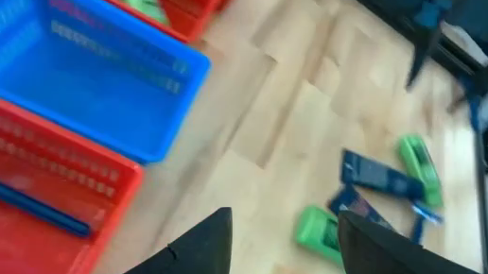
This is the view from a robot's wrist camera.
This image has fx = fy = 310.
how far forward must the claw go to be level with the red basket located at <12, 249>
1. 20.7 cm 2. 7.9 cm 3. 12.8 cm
2
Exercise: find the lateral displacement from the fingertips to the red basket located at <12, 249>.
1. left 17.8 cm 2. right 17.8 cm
1
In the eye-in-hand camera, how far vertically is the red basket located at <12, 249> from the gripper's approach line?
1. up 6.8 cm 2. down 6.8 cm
2
